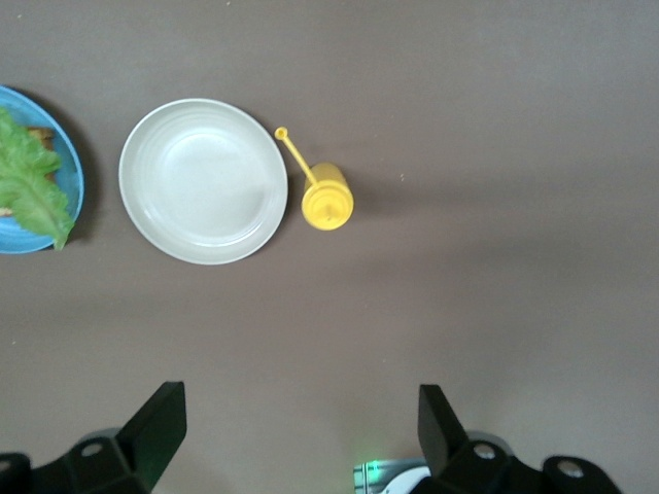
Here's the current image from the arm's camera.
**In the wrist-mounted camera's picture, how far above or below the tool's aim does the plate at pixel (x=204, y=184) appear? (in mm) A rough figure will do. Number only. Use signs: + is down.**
-100

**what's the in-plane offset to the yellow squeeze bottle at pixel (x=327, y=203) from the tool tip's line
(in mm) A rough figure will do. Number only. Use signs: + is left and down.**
[-9, -77]

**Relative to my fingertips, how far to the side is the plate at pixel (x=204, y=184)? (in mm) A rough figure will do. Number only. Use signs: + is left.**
146

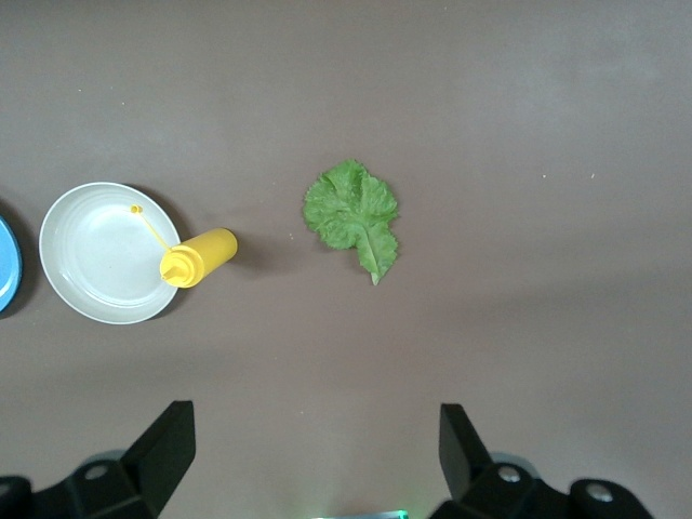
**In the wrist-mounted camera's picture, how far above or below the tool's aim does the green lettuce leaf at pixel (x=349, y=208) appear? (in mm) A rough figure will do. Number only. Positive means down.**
-84

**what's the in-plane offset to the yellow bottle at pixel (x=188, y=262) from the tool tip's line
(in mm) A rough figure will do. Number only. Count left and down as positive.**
[156, -26]

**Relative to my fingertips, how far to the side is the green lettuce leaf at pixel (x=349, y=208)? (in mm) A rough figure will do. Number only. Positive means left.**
-16

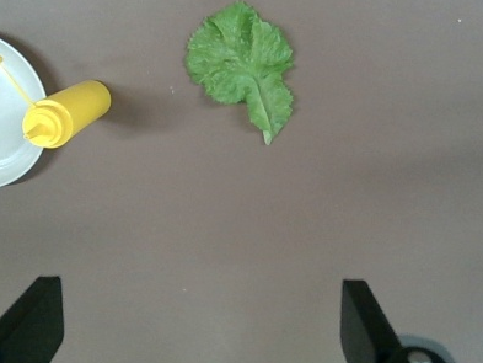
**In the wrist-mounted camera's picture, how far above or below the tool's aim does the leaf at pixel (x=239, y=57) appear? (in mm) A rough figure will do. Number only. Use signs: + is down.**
-84

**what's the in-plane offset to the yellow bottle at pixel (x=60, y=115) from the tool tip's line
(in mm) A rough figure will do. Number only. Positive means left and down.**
[153, -29]

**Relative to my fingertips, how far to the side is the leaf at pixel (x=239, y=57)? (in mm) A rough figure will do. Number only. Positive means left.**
-16

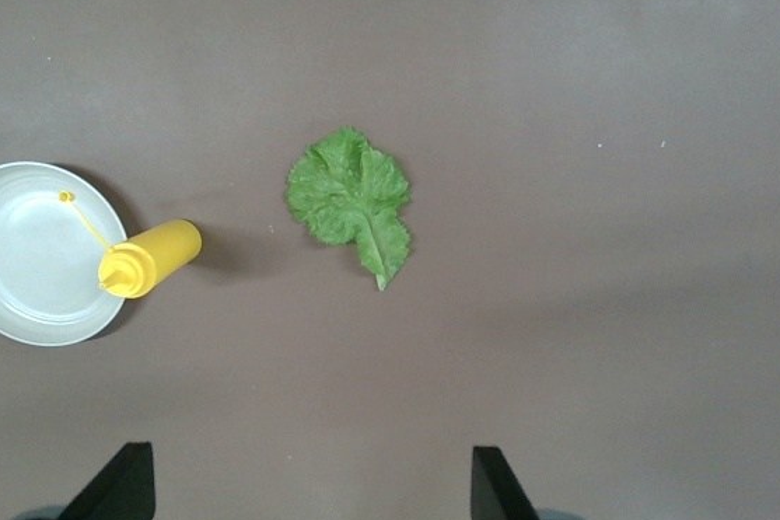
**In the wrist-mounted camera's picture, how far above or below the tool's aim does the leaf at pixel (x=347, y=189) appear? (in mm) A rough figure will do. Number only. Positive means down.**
-87

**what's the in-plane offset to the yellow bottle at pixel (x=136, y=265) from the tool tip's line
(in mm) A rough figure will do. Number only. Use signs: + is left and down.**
[163, -24]

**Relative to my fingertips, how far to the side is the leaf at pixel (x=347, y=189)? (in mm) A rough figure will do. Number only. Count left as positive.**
-9

